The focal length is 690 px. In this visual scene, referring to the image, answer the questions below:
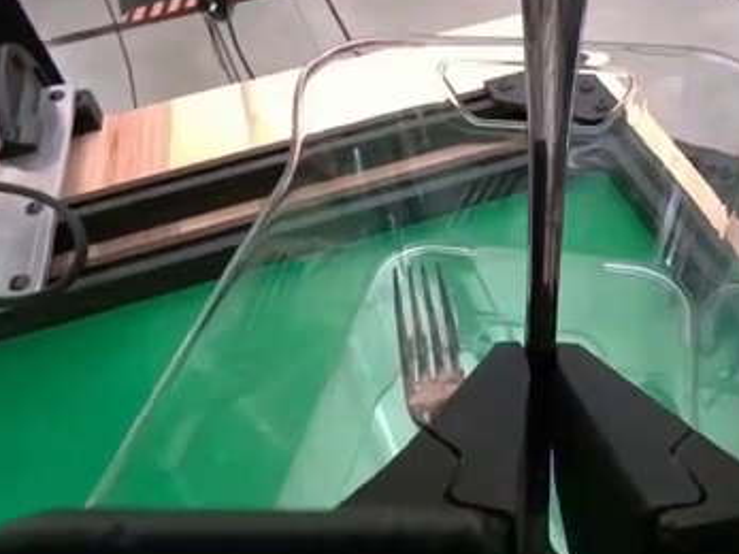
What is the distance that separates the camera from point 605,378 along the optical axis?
8.7 cm

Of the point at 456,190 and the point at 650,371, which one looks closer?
the point at 650,371

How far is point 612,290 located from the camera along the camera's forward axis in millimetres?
316

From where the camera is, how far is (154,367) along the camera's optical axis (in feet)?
1.09

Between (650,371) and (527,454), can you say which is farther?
(650,371)

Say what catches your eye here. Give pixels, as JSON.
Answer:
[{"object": "dark metal fork", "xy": [542, 105]}]

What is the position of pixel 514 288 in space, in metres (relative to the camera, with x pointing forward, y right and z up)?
(0.330, 0.071, -0.006)

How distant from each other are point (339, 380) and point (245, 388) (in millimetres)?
41

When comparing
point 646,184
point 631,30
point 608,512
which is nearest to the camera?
point 608,512

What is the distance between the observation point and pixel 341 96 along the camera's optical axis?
0.44 meters

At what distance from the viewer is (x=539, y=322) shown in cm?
9.7

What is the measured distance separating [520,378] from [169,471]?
237 millimetres

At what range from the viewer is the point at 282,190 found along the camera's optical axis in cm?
36.2

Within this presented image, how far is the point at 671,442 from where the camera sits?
0.225 ft

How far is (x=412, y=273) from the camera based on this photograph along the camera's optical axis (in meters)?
0.35

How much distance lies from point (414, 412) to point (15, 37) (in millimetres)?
676

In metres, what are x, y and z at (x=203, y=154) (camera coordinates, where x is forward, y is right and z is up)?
(0.434, -0.099, 0.075)

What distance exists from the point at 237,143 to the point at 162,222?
8.2cm
